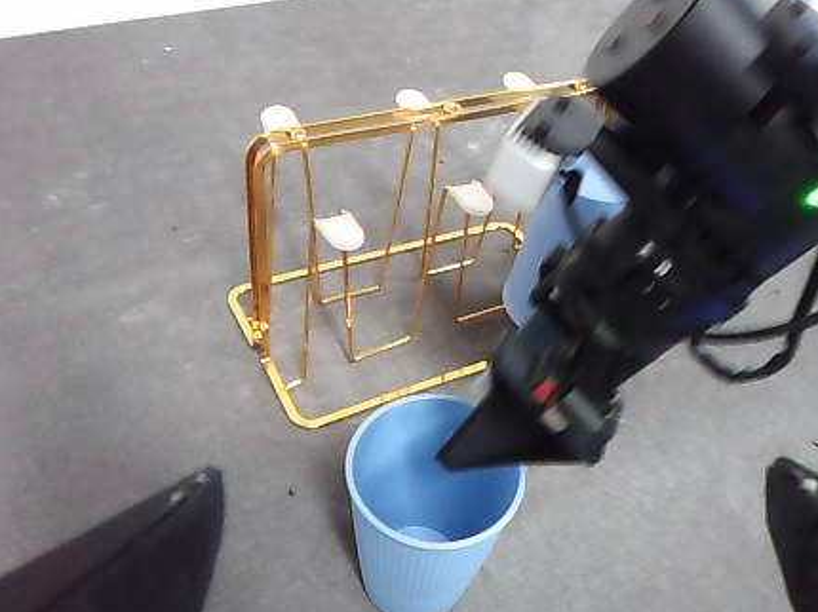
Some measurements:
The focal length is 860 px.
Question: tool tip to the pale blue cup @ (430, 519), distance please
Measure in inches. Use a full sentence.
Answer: From the end effector fingertips to the pale blue cup @ (430, 519) it is 14.0 in.

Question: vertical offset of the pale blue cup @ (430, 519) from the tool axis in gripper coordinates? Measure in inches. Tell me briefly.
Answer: Move the gripper 7.9 in down.

